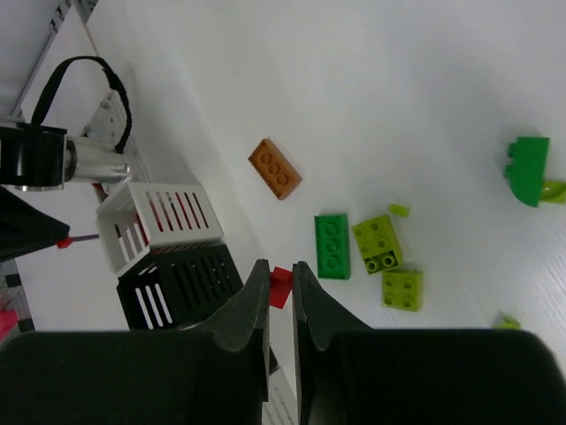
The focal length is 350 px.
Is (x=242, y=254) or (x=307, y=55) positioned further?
(x=242, y=254)

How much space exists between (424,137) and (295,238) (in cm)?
16.3

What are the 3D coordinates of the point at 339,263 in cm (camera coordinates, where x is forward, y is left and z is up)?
(34.2, -4.9, -4.6)

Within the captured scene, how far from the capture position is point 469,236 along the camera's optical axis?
0.286m

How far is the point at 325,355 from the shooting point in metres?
0.045

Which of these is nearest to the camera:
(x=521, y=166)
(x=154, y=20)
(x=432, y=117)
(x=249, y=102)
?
(x=521, y=166)

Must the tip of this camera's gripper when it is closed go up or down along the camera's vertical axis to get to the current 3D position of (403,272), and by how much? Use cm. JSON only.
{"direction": "down", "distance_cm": 2.7}

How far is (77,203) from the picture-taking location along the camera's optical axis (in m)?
0.625

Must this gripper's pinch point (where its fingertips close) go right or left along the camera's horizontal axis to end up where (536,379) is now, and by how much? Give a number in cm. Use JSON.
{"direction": "right", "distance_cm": 2.5}

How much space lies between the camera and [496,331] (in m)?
0.034

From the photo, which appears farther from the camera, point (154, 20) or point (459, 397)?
point (154, 20)

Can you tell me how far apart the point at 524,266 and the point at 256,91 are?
31.3cm

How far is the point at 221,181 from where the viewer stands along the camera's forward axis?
433 millimetres

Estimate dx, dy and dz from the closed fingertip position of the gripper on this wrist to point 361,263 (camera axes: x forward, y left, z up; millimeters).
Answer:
(190, -73, -24)

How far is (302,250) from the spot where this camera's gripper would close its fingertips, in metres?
0.226

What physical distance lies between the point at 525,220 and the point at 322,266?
0.179 meters

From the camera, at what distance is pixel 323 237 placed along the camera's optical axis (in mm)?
350

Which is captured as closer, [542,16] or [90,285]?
[542,16]

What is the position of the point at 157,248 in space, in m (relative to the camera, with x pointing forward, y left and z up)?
(0.358, 0.135, -0.033)

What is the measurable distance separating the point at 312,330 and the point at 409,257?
10.19 inches

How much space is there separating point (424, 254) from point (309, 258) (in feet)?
0.388

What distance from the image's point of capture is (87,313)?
62.4cm

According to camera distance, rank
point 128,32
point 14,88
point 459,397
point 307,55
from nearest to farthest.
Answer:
point 459,397
point 307,55
point 128,32
point 14,88

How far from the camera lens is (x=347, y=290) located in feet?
1.142

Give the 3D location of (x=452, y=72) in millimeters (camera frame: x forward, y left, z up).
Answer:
(286, -135, 120)

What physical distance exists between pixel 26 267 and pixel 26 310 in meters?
0.097

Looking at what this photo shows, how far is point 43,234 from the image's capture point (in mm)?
279
